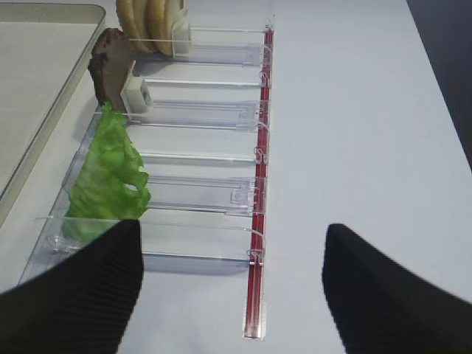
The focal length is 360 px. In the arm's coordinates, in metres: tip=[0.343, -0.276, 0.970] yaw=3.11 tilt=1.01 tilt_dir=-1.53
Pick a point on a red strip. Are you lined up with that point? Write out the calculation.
Red strip: at (255, 243)
Going straight down, the gripper lands at: (261, 339)
Offset right in the picture ~ -0.001 m
Offset up in the picture ~ 0.071 m
Picture right, in the arm's axes = (cos(yaw), sin(yaw)) = (cos(3.11), sin(3.11)) = (-1.000, 0.032)
Picture up, in the arm's axes = (-sin(yaw), cos(yaw)) = (-0.032, -1.000)
Move = offset right * picture right + offset up * picture up = -0.001 * (-1.000, 0.032) + 0.071 * (-0.032, -1.000) = (-0.001, -0.071) m
Target = tip + move = (0.343, -0.276) + (-0.001, -0.071) = (0.342, -0.347) m
Distance to move = sqrt((-0.001)**2 + (-0.071)**2) = 0.071 m
Lined up (within 0.02 m)? 0.071 >= 0.02, so no
